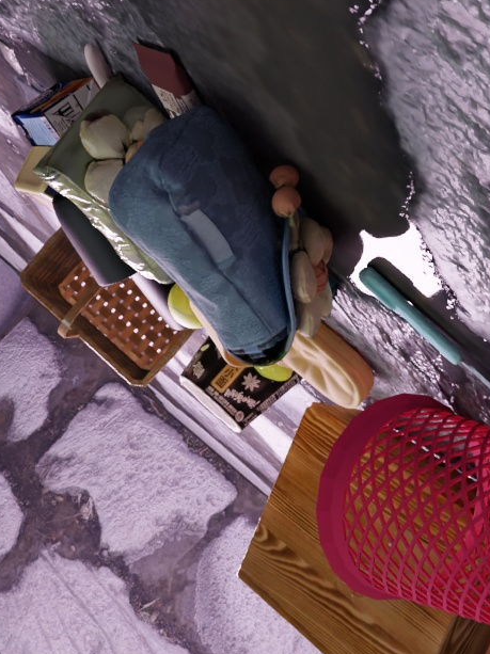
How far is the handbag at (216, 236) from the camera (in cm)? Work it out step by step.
Opposite edges: (137, 149), (296, 331)
Real span ≈ 18.1 cm
Span in pixels = √((296 - 137)² + (331 - 149)²) = 242 px
Focal length ≈ 980 px
Depth = focal length × real span / span in pixels = 980 × 18.1 / 242 = 73.3 cm
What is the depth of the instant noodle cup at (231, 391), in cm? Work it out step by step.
Opposite edges: (197, 349), (270, 406)
Real span ≈ 11.6 cm
Span in pixels = √((270 - 197)² + (406 - 349)²) = 93 px
Depth = focal length × real span / span in pixels = 980 × 11.6 / 93 = 122.2 cm
